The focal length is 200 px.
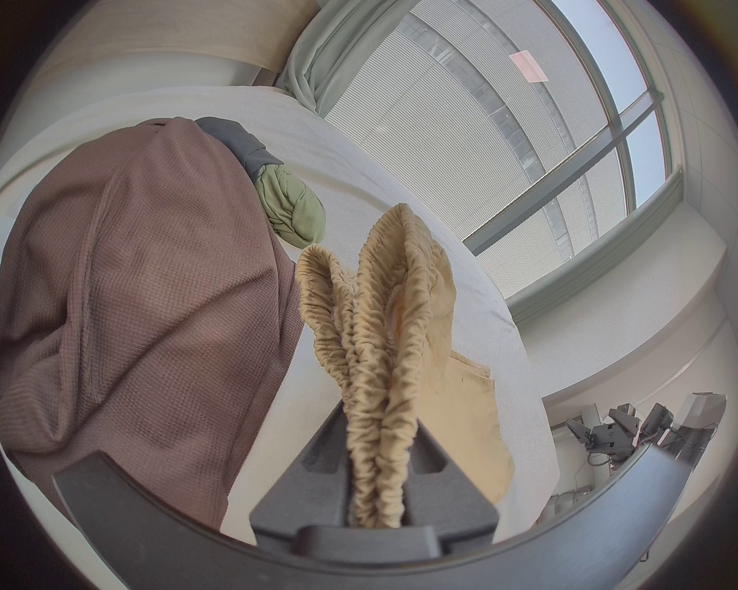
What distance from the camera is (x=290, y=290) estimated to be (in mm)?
191

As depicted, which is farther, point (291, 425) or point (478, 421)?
point (478, 421)

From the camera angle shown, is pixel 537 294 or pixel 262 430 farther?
pixel 537 294

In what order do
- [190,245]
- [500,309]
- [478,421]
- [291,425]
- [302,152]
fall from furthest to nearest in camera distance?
[500,309] > [302,152] > [478,421] > [291,425] > [190,245]

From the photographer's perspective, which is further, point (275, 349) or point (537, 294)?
point (537, 294)

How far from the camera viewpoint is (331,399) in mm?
173

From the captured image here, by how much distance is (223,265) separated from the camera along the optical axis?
0.127 metres

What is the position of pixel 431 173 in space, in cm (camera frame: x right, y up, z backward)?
(38.1, 74.3, -106.2)

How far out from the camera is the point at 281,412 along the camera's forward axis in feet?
0.457

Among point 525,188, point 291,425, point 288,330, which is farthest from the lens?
point 525,188

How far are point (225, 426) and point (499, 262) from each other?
5.759 ft

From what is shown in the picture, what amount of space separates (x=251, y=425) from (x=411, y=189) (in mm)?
1325

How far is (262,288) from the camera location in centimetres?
15.4

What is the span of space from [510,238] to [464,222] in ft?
1.218

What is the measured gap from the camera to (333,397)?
6.86 inches

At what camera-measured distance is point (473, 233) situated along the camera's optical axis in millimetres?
1353

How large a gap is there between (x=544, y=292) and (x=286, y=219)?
2010 millimetres

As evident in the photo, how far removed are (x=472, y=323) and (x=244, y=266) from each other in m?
0.544

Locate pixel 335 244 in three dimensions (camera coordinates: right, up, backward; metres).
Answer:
(-0.051, 0.077, -0.295)

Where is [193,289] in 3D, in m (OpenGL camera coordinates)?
(-0.114, 0.004, -0.103)

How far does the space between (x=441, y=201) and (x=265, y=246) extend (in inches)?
51.34

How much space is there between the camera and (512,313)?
1.586 meters

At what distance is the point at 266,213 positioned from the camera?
0.695 ft
